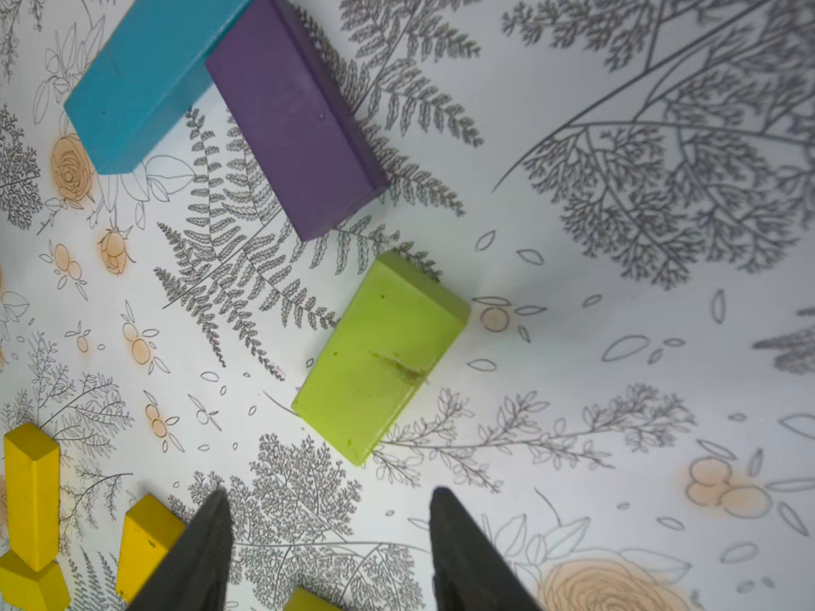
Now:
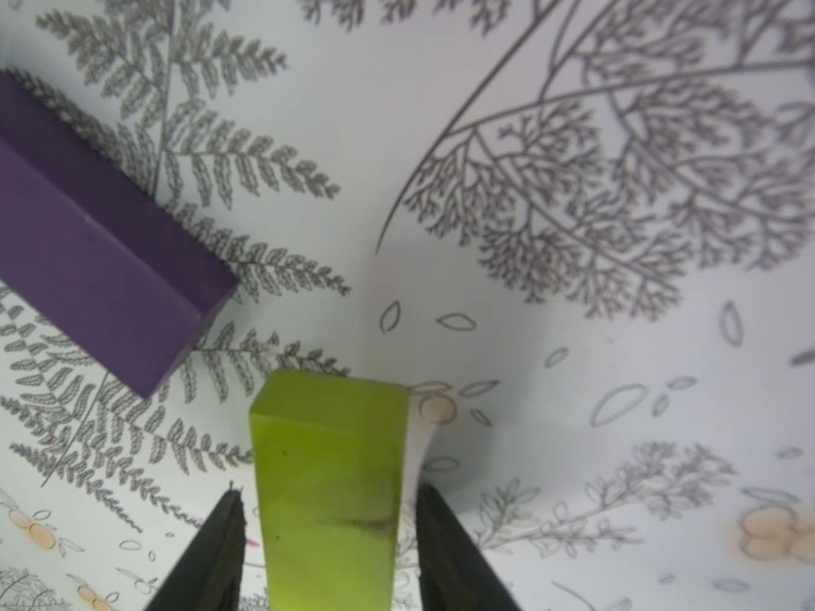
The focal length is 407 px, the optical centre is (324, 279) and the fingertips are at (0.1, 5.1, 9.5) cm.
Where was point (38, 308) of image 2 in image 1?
[259, 156]
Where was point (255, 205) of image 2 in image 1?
[421, 137]
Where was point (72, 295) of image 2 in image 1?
[288, 153]
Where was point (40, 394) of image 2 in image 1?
[200, 234]
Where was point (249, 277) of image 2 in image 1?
[396, 186]
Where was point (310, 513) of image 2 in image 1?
[371, 344]
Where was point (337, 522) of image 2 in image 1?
[385, 360]
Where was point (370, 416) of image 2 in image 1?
[450, 300]
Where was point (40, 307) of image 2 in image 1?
[260, 156]
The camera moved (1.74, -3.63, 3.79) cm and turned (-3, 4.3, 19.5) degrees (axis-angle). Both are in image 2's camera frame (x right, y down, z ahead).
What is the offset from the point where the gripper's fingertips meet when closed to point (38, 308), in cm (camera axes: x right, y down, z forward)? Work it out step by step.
In image 1: (259, 156)
Lens distortion: small
With the camera's turn undone = (259, 156) rotated by (3, -4.3, -19.5) degrees = (184, 165)
Shift in x = 184 - 38 = 146 px
Pixels from centre = 184 - 324 = -140 px
Depth = (focal length · move right - pixels from centre · move ahead) / shift = (407 · 1.74 - (-140) · 3.79) / 146 = (708.18 - (-530.6)) / 146 = 1238.78 / 146 = 8.5 cm
Right of the camera = (x - centre x) · depth / focal length = (38 - 324) · 8.5 / 407 = -6.0 cm
Down from the camera = (y - centre y) · depth / focal length = (308 - 279) · 8.5 / 407 = 0.6 cm
From the fingertips = (right, down, depth) - fingertips = (-6.0, 0.6, 8.5) - (0.1, 5.1, 9.5) = (-6.1, -4.5, -1.0) cm
Would the fingertips close on that exact spot? no
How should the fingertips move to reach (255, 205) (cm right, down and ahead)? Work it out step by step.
In image 1: (421, 137)
Lens distortion: small
With the camera's turn undone = (421, 137) rotated by (3, -4.3, -19.5) degrees = (335, 95)
Shift in y = 95 - 205 = -110 px
Pixels from centre = 95 - 279 = -184 px
Depth = (focal length · move down - pixels from centre · move ahead) / shift = (407 · (-3.63) - (-184) · 3.79) / (-110) = (-1477.41 - (-697.36)) / (-110) = -780.05 / (-110) = 7.1 cm
Right of the camera = (x - centre x) · depth / focal length = (255 - 324) · 7.1 / 407 = -1.2 cm
Down from the camera = (y - centre y) · depth / focal length = (205 - 279) · 7.1 / 407 = -1.3 cm
From the fingertips = (right, down, depth) - fingertips = (-1.2, -1.3, 7.1) - (0.1, 5.1, 9.5) = (-1.3, -6.4, -2.4) cm
Would the fingertips close on that exact spot? no
